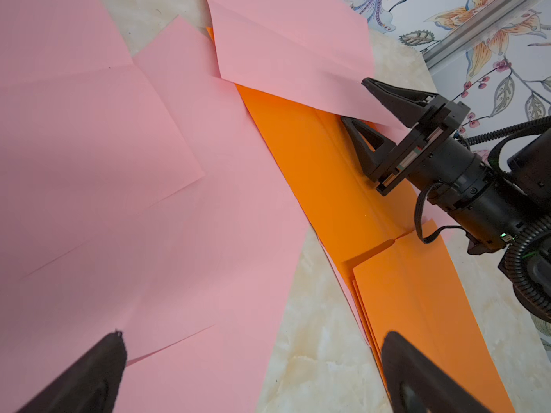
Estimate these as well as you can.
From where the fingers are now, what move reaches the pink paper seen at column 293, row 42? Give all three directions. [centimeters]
It's 5 cm right, 11 cm up and 32 cm forward.

